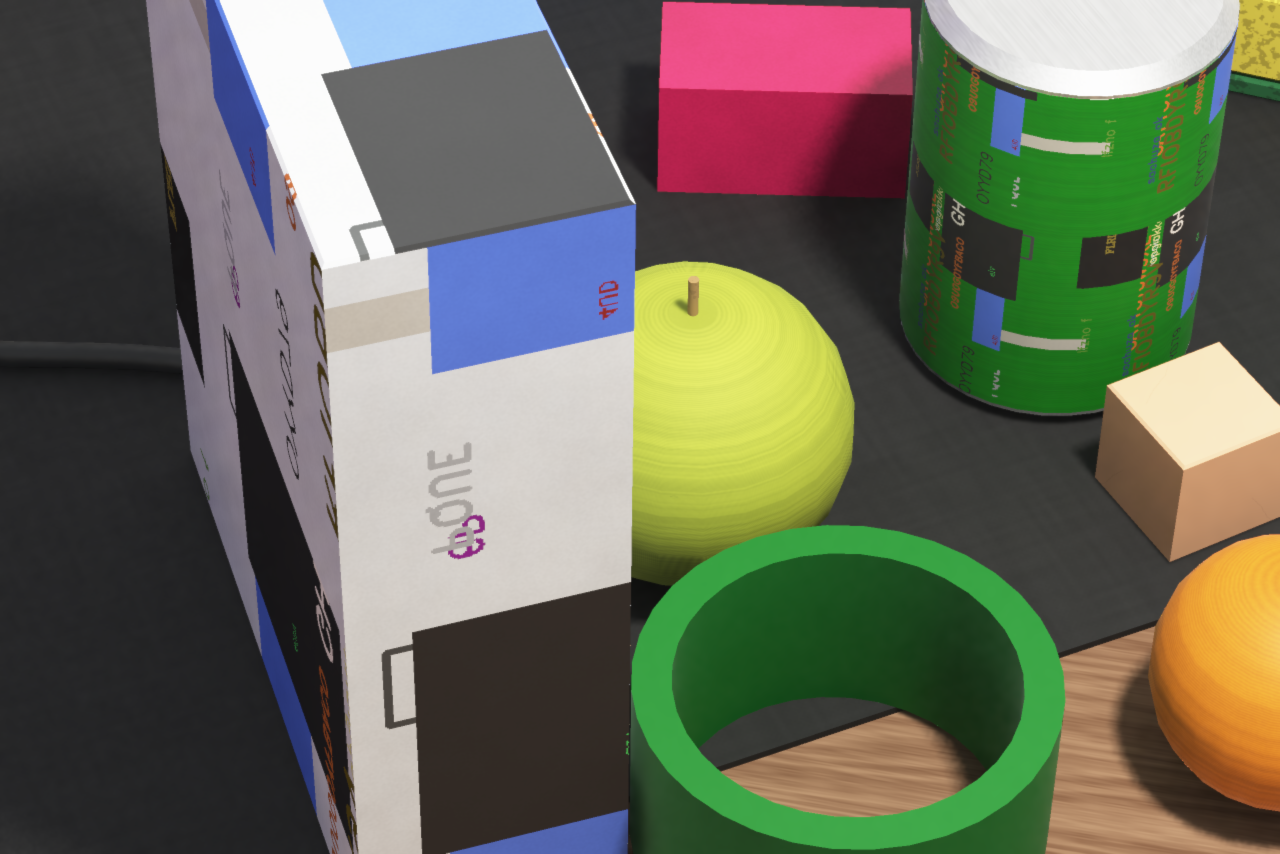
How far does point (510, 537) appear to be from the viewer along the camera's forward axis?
0.769 m

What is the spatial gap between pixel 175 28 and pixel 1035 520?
0.824ft

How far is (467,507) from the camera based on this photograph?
0.760m

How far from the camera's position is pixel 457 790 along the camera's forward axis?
0.817 metres

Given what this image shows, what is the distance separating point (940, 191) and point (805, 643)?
0.395ft

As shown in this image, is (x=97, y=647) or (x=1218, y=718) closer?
(x=1218, y=718)

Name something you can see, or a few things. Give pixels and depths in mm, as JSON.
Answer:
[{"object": "can", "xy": [1060, 191], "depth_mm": 911}]

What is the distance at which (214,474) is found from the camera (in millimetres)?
920

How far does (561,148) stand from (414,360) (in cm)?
4.8

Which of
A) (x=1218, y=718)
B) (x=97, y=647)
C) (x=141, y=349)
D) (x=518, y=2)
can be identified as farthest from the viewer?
(x=141, y=349)

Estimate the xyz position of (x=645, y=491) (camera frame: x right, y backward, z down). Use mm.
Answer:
(1, -880, 15)

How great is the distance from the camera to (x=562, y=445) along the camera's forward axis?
75.6 cm

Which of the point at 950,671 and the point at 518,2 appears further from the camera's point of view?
the point at 950,671

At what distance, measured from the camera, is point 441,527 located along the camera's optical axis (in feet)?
2.497

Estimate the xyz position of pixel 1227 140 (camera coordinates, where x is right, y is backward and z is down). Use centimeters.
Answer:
(15.7, -104.4, -7.7)

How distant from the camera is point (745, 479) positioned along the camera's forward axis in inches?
34.62

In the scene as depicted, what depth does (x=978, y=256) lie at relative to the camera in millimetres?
935
